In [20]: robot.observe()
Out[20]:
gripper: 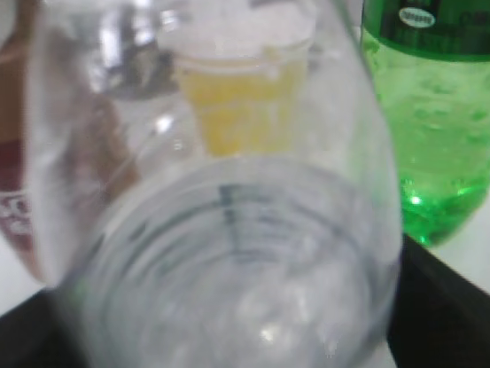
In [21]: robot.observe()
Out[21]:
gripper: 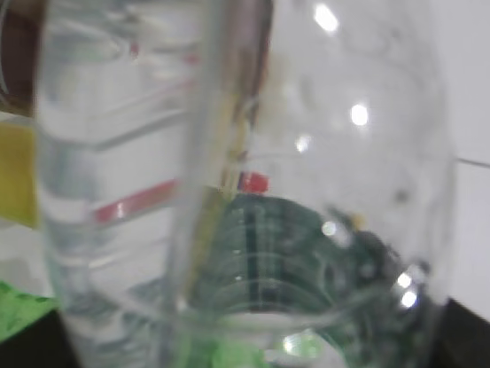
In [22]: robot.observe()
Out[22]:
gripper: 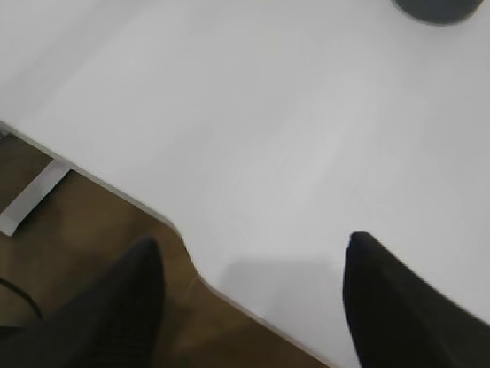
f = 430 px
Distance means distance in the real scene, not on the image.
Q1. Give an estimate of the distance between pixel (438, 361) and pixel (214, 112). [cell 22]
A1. 11.5 in

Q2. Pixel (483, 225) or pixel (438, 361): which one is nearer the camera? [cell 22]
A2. pixel (438, 361)

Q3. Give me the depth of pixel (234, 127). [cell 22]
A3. 13.1 in

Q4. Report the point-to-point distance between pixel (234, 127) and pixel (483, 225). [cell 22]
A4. 7.4 in

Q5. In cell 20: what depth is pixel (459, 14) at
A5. 4.4 in

